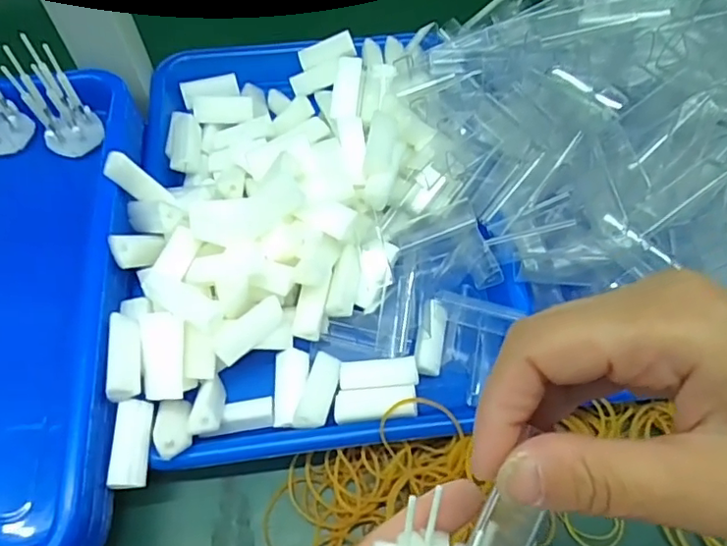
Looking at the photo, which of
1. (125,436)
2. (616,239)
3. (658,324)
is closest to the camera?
(658,324)

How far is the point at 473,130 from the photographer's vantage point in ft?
1.24

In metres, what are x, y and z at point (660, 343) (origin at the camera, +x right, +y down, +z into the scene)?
(0.075, 0.018, 0.145)

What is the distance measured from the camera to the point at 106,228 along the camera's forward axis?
0.34 meters

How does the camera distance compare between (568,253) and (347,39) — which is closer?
(568,253)

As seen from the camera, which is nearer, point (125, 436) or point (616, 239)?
point (125, 436)

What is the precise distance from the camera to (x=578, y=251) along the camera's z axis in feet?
1.18

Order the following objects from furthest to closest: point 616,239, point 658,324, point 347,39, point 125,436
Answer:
point 347,39
point 616,239
point 125,436
point 658,324

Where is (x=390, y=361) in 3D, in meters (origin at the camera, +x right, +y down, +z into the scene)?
(0.016, 0.053, 0.343)

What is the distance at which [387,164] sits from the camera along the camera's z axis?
36.8cm

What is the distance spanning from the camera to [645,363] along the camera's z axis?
0.487 feet

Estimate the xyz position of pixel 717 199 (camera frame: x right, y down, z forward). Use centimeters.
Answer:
(19.5, -4.0, 31.6)

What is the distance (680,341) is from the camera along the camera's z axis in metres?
0.14

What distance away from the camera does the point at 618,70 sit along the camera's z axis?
1.266ft

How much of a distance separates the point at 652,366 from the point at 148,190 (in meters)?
0.32

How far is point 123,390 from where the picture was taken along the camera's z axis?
305mm

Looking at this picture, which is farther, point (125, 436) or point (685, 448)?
point (125, 436)

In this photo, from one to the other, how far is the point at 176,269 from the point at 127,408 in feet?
0.28

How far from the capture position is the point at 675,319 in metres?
0.14

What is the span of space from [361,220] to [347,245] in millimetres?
24

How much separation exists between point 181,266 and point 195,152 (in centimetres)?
11.5

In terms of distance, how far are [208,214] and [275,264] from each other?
5.9 centimetres

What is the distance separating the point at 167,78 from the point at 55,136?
109 millimetres
